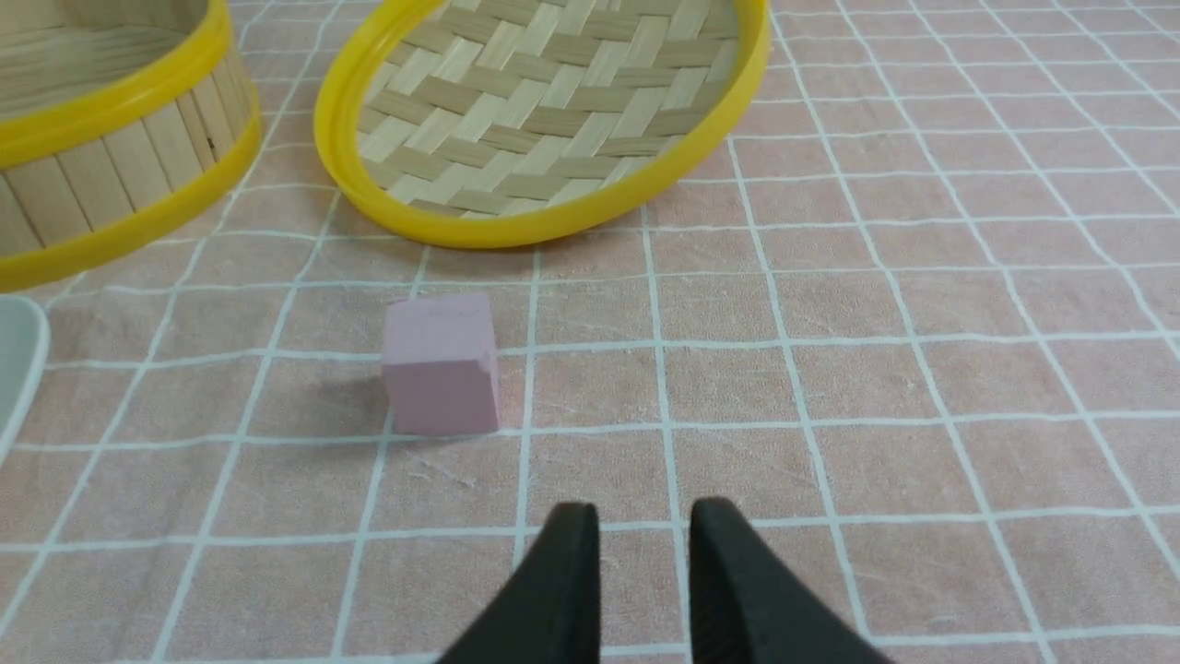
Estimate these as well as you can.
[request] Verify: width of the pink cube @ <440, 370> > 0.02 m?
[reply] Yes
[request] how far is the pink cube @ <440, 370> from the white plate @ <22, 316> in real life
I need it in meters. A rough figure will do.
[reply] 0.16 m
